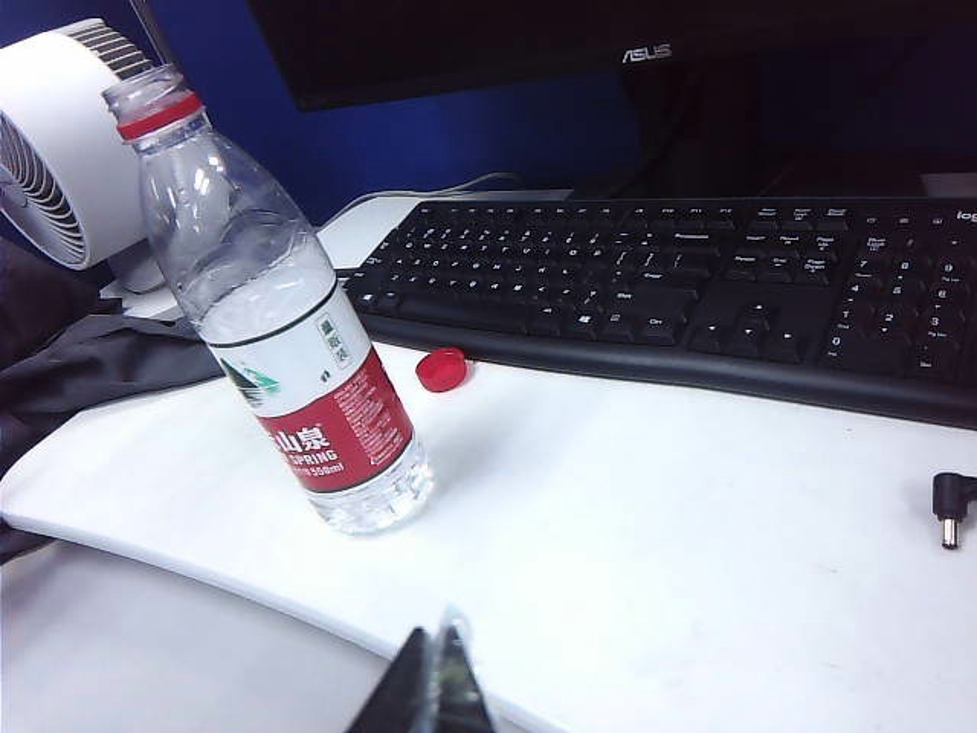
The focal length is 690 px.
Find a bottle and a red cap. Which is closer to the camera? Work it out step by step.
Bottle: at (292, 322), depth ≈ 28.3 cm
Red cap: at (441, 370), depth ≈ 44.6 cm
Depths: 28.3 < 44.6
Closer: bottle
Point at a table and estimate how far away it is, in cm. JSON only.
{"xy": [687, 503], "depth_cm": 31.9}
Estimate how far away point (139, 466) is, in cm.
46.8
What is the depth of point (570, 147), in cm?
63.1
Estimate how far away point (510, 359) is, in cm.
43.9
